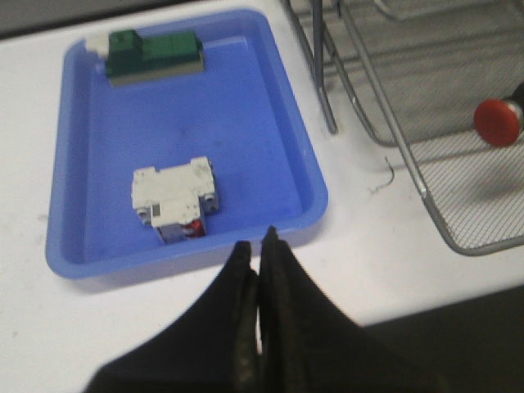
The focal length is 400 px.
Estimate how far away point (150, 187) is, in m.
0.375
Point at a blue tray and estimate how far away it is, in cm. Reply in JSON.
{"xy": [232, 114], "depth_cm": 47.3}
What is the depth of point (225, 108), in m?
0.479
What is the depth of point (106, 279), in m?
0.368
